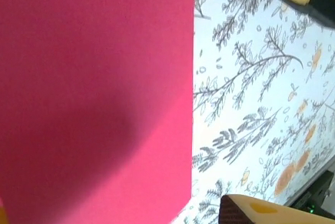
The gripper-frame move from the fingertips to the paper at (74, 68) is 1.9 cm to the left, 4.0 cm up and 1.7 cm forward.
